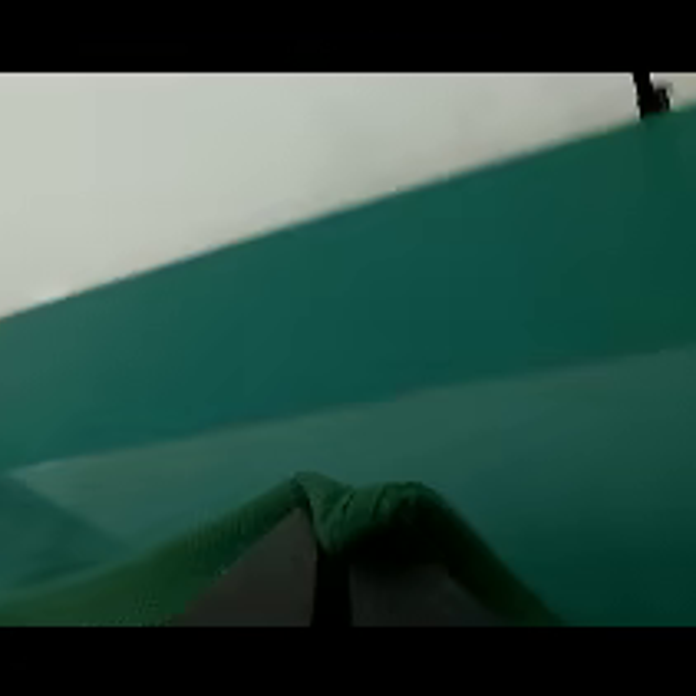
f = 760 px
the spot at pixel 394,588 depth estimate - 13.8 cm.
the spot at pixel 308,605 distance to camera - 14.3 cm.
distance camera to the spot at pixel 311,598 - 14.8 cm.
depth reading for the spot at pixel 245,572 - 14.3 cm.
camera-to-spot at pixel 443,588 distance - 13.8 cm.
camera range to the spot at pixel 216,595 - 13.3 cm.
